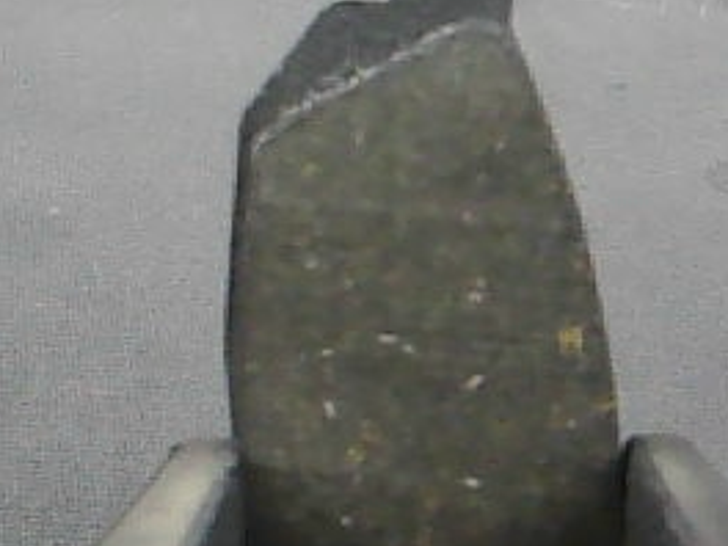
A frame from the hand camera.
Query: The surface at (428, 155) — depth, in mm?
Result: Somewhere near 123 mm.
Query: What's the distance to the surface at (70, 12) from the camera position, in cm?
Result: Roughly 68.2 cm.
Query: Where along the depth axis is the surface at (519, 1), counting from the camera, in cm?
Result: It's about 67.4 cm away.
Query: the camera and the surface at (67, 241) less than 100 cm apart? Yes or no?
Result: Yes
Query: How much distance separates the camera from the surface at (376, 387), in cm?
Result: 12.3 cm, roughly.
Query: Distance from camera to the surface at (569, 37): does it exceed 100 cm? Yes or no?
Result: No
